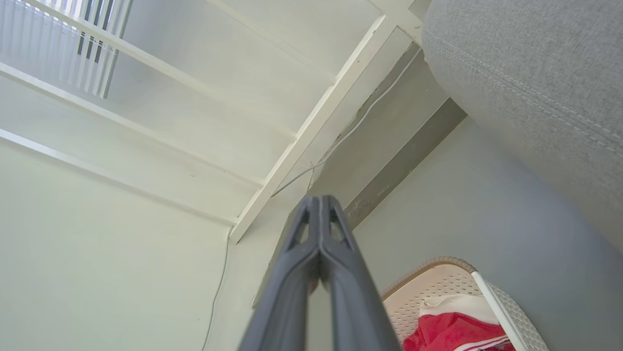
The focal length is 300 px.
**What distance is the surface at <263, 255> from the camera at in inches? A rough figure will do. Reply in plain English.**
Maybe 44in.

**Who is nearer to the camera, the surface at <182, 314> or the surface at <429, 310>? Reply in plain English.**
The surface at <429, 310>, it seems.

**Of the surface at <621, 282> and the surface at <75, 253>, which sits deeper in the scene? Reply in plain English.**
That would be the surface at <75, 253>.

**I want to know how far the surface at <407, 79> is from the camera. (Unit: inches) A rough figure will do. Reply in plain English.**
The camera is 30in from the surface at <407, 79>.

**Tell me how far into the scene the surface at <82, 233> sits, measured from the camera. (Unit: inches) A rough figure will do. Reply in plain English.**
34in from the camera.

